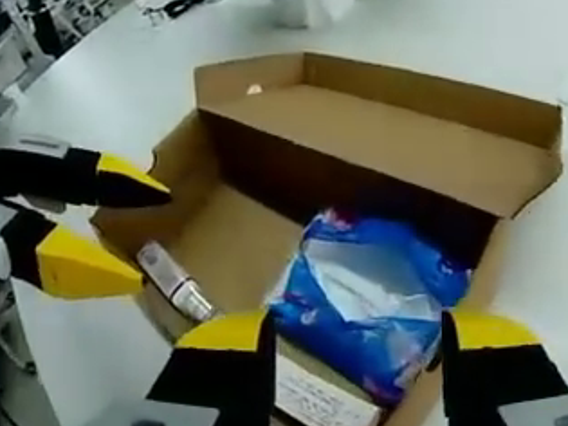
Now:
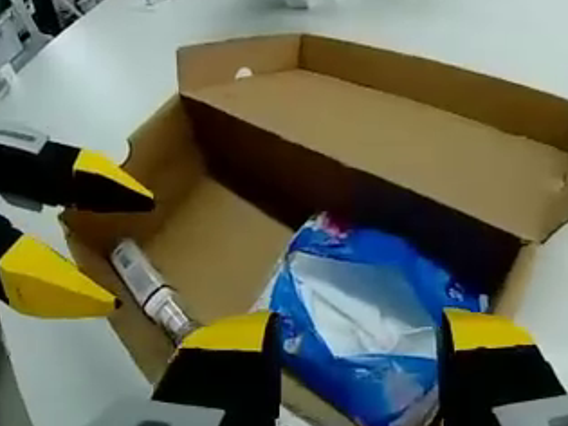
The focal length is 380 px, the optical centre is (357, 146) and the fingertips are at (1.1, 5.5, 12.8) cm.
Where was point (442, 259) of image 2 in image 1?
[434, 239]
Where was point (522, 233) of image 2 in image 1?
[496, 211]
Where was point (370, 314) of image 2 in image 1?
[374, 288]
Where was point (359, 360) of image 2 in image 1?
[366, 322]
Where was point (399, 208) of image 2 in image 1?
[396, 200]
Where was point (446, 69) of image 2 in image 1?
[436, 80]
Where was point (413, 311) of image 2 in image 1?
[411, 282]
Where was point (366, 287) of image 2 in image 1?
[370, 265]
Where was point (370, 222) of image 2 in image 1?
[372, 213]
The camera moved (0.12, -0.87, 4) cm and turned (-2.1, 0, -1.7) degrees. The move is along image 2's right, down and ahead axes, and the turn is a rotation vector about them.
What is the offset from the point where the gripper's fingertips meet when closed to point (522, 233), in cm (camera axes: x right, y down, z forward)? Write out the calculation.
In image 1: (496, 211)
Lens distortion: too large to triangulate
Depth ≈ 15.4 cm
Right of the camera ≈ 7.3 cm
Down from the camera ≈ 3.9 cm
Offset = (right, down, depth) - fingertips = (7.3, 3.9, 15.4) - (1.1, 5.5, 12.8) = (6.2, -1.6, 2.6) cm
If I closed now, would that point be between the fingertips? no
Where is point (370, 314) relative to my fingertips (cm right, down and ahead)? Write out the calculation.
In image 1: (374, 288)
Lens distortion: too large to triangulate
Depth ≈ 18.4 cm
Right of the camera ≈ 0.7 cm
Down from the camera ≈ 8.8 cm
Offset = (right, down, depth) - fingertips = (0.7, 8.8, 18.4) - (1.1, 5.5, 12.8) = (-0.4, 3.3, 5.6) cm
If I closed now, would that point be between the fingertips? no
